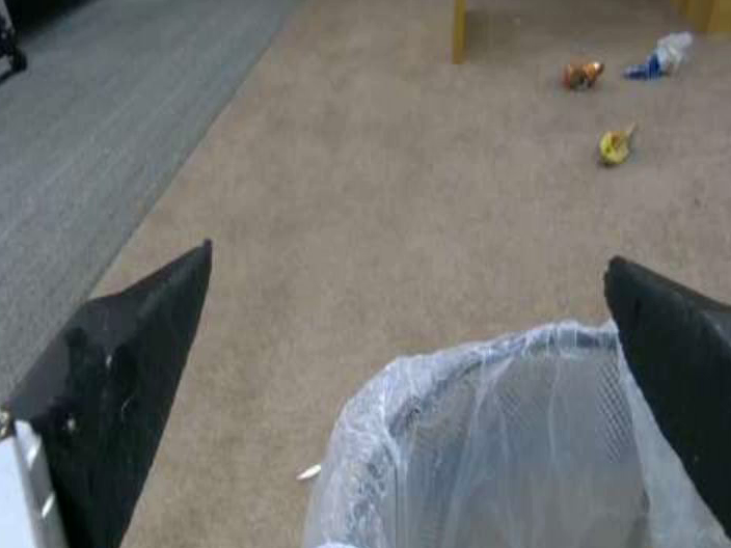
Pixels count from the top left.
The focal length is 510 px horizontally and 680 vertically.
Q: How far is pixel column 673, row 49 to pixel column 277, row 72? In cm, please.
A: 96.8 cm.
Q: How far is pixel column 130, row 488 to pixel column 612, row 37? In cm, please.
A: 150.9 cm.
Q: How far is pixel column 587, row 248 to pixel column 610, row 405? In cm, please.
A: 53.9 cm.
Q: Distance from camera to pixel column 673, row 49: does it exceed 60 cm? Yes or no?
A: Yes.
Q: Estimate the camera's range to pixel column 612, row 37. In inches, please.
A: 52.3 in.
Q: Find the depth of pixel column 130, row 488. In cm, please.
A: 9.9 cm.
